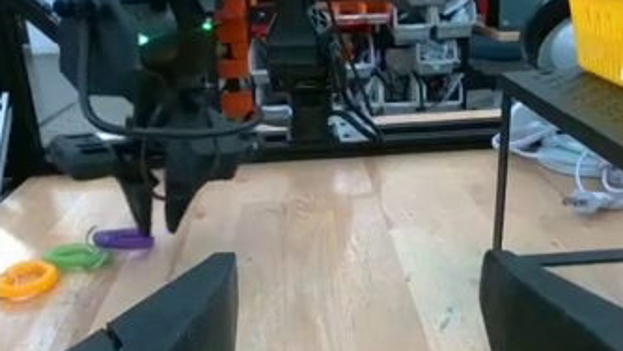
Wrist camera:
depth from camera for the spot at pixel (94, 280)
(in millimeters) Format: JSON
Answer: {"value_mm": 495}
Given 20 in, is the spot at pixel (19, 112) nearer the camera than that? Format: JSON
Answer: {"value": false}
